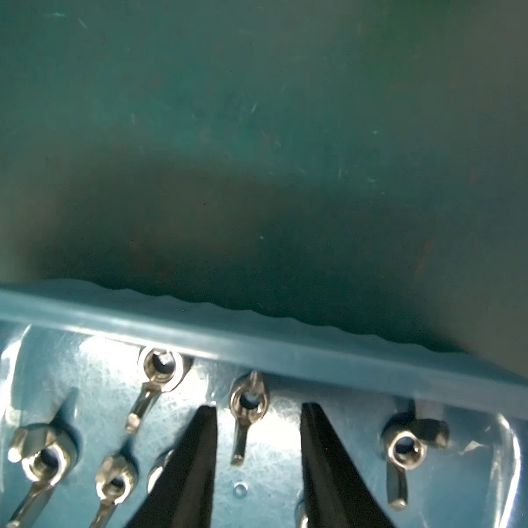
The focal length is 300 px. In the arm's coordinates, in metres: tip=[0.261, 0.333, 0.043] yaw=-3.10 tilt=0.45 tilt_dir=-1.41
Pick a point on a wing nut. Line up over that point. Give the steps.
Wing nut: at (247, 402)
Spot straight below the gripper: (254, 394)
Gap right in the picture: about -0.003 m
Gap up in the picture: about -0.004 m
Picture right, in the arm's axes = (cos(yaw), sin(yaw)) = (cos(-3.10), sin(-3.10)) = (-0.999, -0.042)
Picture up, in the arm's axes = (-sin(yaw), cos(yaw)) = (0.042, -0.999)
Move = gap right * picture right + gap up * picture up = -0.003 * (-0.999, -0.042) + (-0.004) * (0.042, -0.999) = (0.003, 0.004) m
Target = tip + move = (0.261, 0.333) + (0.003, 0.004) = (0.264, 0.337) m
Length of the move = sqrt(0.003^2 + 0.004^2) = 0.005 m
Lined up before the move (within 0.02 m)? 0.005 < 0.02, so yes
